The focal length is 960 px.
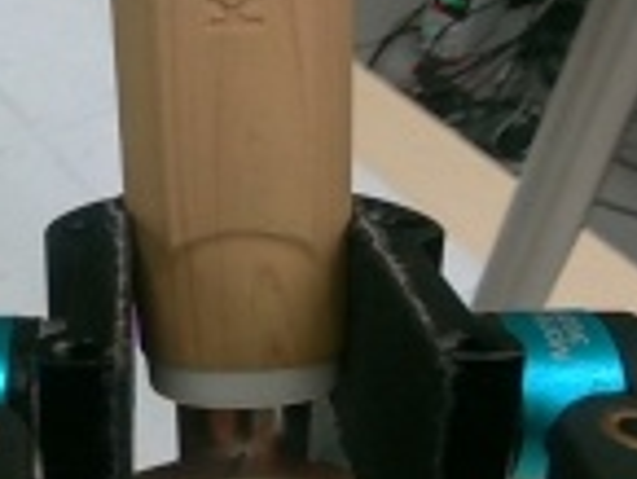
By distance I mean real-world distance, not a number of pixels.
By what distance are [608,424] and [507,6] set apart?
188.2 centimetres

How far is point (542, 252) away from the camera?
0.26m

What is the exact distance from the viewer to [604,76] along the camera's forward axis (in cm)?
22.7

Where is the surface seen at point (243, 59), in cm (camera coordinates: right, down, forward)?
(-0.7, -1.6, 8.3)

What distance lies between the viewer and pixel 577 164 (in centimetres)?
24.2

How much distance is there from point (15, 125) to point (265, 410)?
1.388 ft

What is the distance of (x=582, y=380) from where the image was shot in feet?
0.25

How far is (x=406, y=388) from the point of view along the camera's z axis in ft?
0.26

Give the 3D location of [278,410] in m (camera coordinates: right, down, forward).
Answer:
(-0.004, 0.017, 0.096)

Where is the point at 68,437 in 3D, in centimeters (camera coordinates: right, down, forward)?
(-1.9, 1.5, 6.9)

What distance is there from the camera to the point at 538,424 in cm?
7.6

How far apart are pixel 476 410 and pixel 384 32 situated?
1.80 m

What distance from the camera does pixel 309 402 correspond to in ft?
0.33

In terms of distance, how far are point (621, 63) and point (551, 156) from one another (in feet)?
0.10

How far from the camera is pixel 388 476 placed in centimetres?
8.3

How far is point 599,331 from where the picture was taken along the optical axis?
3.14 inches
